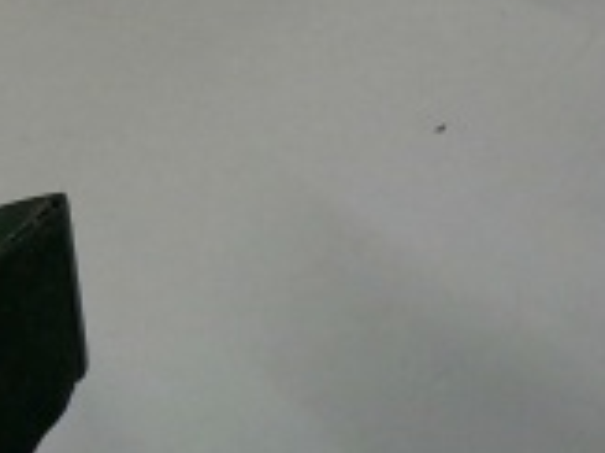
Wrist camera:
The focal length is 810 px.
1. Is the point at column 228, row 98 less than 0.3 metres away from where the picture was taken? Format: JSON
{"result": true}
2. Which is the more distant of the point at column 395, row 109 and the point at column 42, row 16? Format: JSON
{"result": "point at column 42, row 16"}
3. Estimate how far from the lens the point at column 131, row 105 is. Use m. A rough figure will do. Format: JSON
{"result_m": 0.17}
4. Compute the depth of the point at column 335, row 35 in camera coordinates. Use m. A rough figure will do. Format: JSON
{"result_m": 0.16}
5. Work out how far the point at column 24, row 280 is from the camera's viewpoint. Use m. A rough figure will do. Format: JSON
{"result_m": 0.08}
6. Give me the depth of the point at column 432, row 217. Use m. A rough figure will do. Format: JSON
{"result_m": 0.13}
